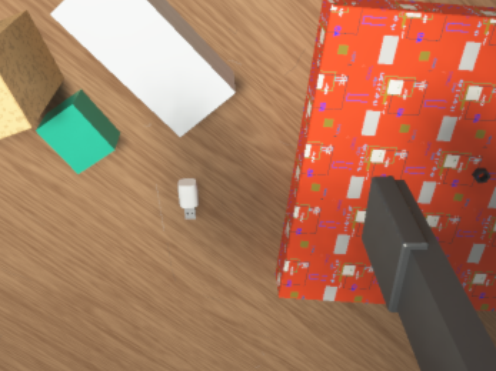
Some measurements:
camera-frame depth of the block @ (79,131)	36.7 centimetres
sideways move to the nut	20.3 centimetres right
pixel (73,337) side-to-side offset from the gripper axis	11.1 centimetres left
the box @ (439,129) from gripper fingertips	26.8 centimetres
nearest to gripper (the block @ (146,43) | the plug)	the block
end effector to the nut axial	18.5 centimetres
